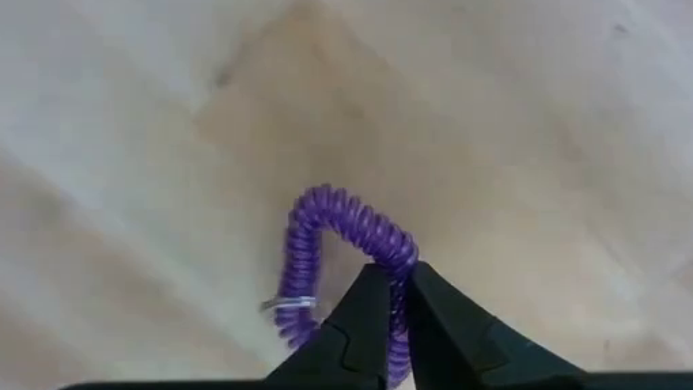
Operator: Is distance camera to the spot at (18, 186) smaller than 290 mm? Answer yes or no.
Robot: yes
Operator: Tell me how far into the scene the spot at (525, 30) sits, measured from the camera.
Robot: 101 mm
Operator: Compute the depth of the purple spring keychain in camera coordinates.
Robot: 119 mm
